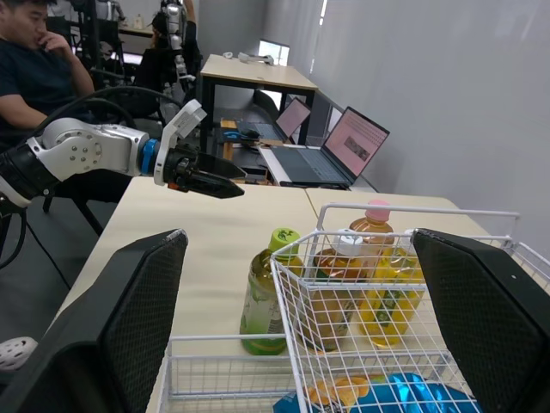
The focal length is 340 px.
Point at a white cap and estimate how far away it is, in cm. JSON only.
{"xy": [348, 245], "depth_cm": 34.1}
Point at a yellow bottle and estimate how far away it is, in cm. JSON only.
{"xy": [388, 310], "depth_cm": 39.1}
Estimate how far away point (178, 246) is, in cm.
9.4
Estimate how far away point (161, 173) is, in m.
0.416
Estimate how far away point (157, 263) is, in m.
0.077
